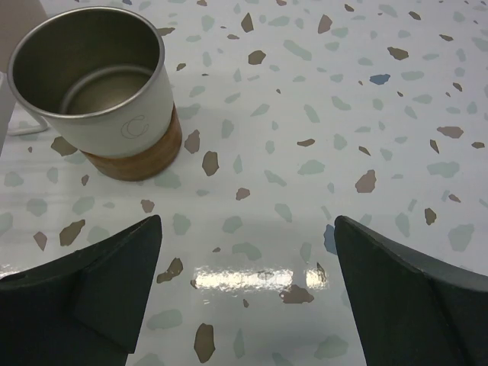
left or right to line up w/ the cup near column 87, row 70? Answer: left
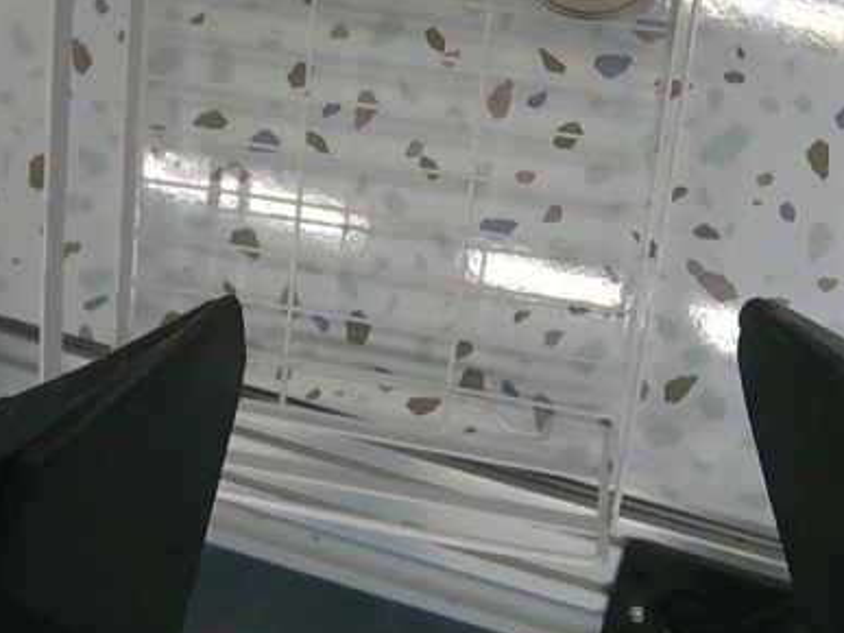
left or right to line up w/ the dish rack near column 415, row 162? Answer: left
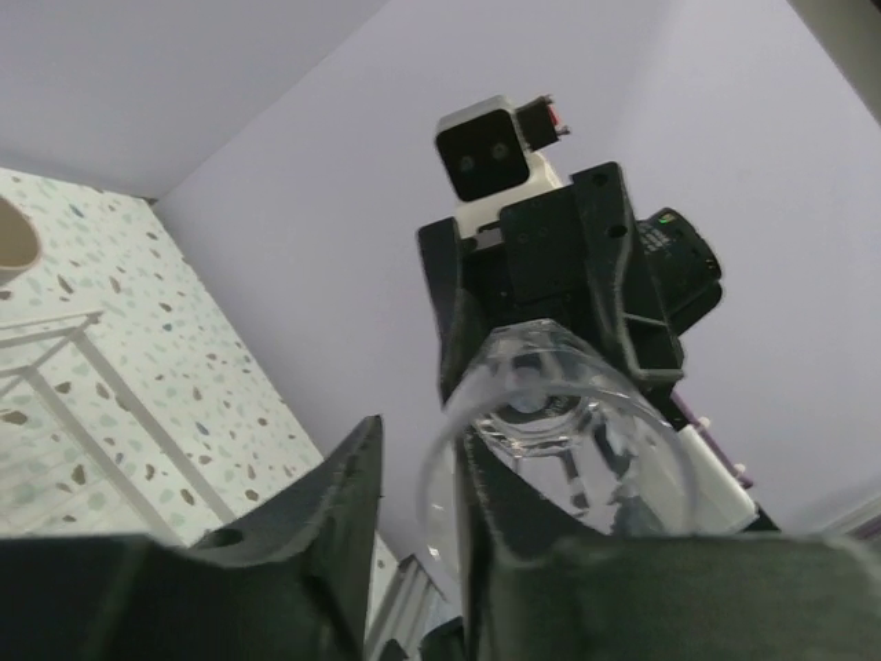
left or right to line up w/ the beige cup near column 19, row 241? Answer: left
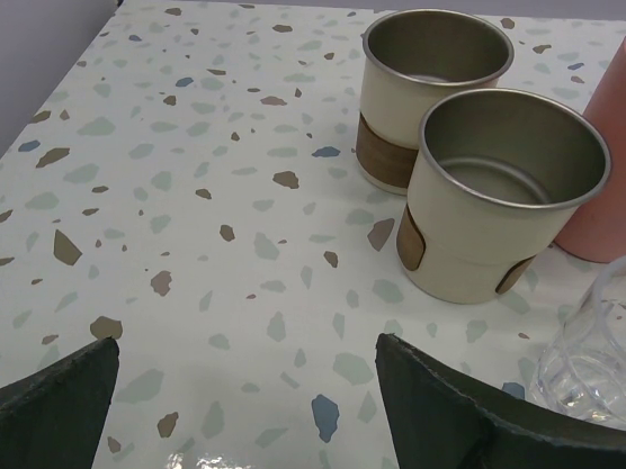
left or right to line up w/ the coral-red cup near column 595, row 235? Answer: right
